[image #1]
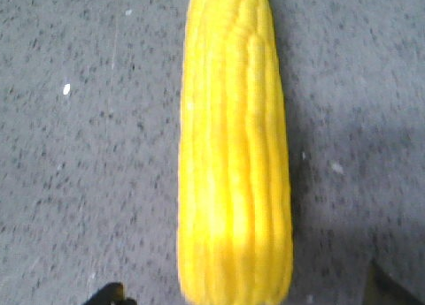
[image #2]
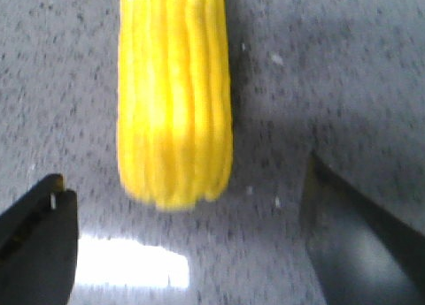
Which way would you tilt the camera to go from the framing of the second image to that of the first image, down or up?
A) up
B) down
A)
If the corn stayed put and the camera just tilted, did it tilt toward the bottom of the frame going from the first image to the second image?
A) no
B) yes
B)
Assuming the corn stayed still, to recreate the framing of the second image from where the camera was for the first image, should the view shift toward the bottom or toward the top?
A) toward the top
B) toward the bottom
B)
